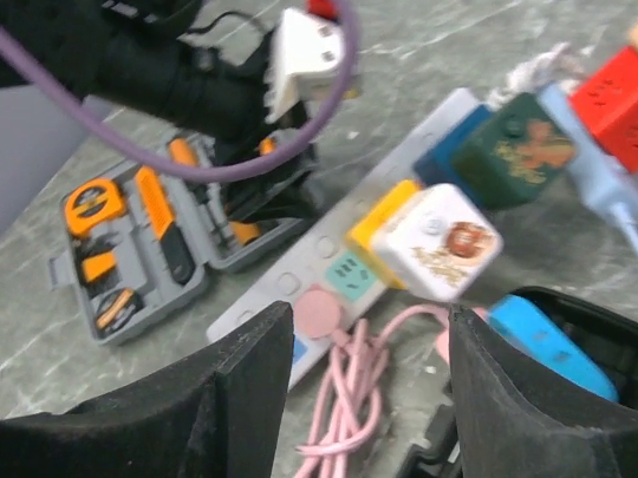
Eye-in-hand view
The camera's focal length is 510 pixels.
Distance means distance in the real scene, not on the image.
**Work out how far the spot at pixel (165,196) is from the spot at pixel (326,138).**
17.5 cm.

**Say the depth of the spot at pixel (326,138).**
54.7 cm.

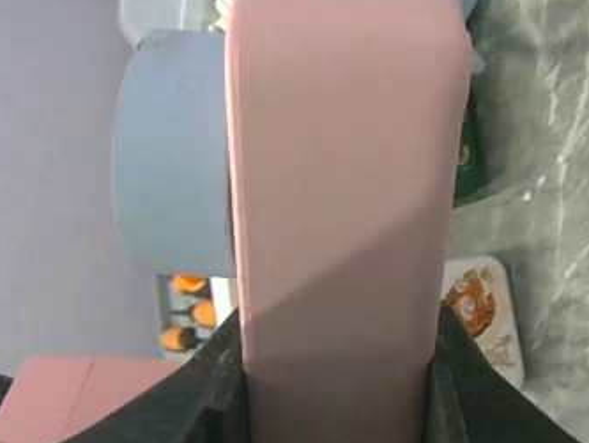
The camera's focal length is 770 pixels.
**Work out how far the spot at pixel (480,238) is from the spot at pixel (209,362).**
23.7 cm.

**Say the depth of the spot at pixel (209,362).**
10.9 cm.

